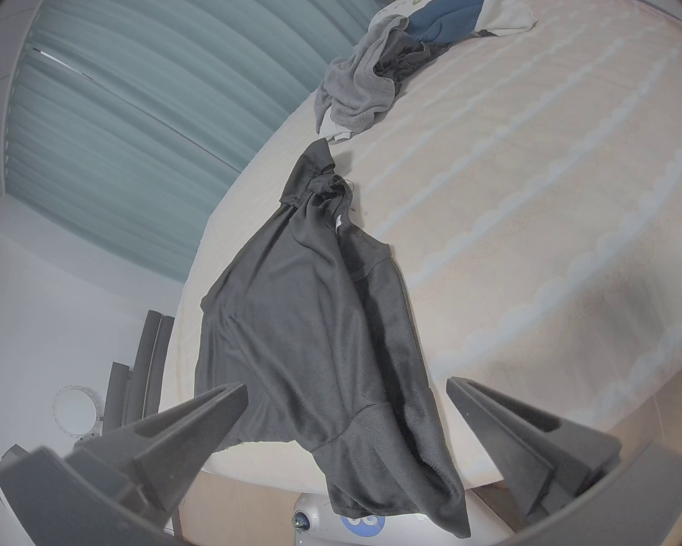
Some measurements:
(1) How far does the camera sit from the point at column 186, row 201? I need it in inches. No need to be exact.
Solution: The camera is 62 in from the point at column 186, row 201.
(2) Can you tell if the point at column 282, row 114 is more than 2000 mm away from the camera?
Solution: No.
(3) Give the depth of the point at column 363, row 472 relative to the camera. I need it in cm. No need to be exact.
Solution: The point at column 363, row 472 sits about 13 cm away.
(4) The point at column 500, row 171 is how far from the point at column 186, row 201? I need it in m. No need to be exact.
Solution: I'd say 2.10 m.
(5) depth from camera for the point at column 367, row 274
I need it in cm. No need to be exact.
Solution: Close to 22 cm.
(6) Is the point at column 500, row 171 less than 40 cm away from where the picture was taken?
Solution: Yes.
